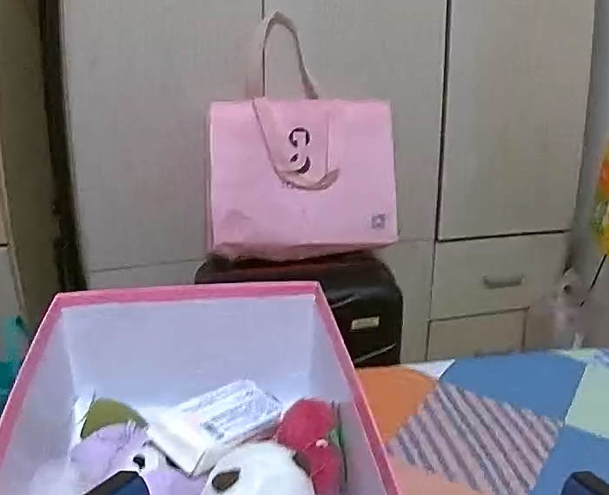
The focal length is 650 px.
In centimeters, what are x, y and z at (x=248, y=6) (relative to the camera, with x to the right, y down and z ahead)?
(-10.3, -42.7, 109.0)

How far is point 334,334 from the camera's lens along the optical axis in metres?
0.441

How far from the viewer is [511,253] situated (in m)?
1.390

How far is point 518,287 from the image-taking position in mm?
1430

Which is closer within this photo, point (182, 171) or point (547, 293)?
point (182, 171)

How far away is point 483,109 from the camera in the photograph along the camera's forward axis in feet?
4.119

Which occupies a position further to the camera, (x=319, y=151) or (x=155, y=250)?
(x=155, y=250)

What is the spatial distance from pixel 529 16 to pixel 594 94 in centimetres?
24.2

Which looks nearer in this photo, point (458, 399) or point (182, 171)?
point (458, 399)

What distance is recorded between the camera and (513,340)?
148.0 centimetres

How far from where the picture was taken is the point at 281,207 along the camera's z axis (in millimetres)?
1086

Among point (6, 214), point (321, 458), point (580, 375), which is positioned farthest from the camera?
point (6, 214)

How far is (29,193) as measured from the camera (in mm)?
1307

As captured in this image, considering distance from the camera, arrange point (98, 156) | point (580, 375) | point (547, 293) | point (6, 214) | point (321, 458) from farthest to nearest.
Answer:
point (547, 293) → point (6, 214) → point (98, 156) → point (580, 375) → point (321, 458)

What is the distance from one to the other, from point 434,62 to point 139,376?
91.7 centimetres

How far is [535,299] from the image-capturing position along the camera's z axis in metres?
1.447

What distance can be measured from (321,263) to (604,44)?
782 mm

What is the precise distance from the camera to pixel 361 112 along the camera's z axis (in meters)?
1.119

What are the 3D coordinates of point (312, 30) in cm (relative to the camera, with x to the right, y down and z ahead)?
(1.0, -39.2, 112.9)

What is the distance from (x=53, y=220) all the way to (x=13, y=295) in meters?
0.216

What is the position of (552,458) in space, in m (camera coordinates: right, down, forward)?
(0.193, 0.161, 0.461)

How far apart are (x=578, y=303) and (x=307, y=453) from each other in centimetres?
115.5

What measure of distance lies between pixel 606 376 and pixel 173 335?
41.0 cm
